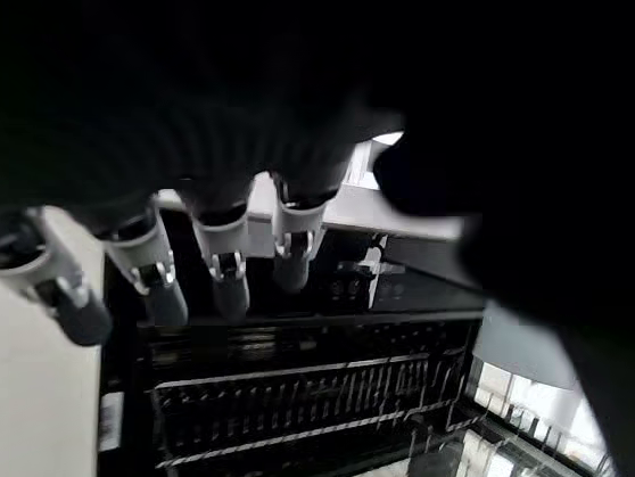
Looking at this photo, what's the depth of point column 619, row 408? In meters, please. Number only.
0.071
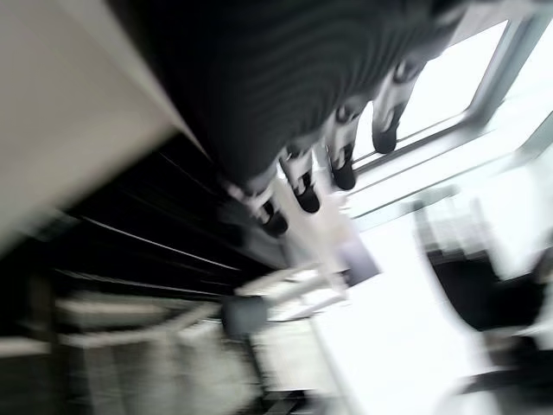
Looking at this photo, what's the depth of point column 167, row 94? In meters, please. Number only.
0.062
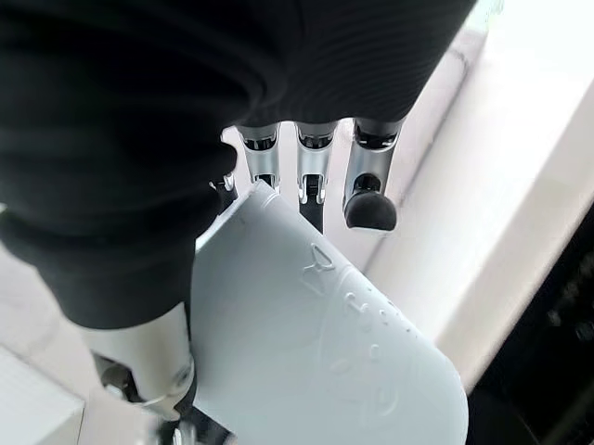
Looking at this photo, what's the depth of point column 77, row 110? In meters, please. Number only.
0.040
